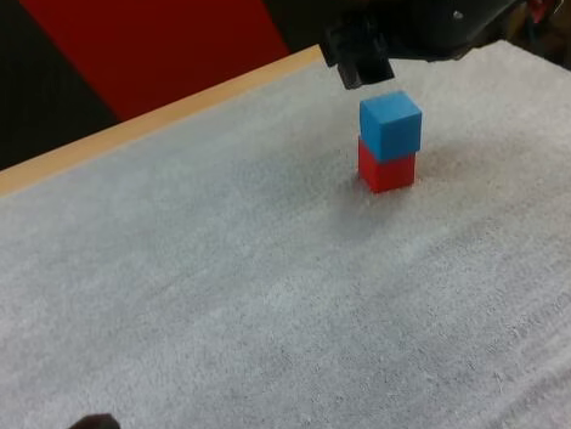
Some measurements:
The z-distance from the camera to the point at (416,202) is 63.9 centimetres.
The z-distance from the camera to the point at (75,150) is 73.7 centimetres.
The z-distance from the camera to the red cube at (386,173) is 63.9 centimetres.
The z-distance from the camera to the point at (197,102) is 79.0 centimetres.
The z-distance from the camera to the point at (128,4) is 103.2 centimetres.
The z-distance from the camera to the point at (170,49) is 110.5 centimetres.
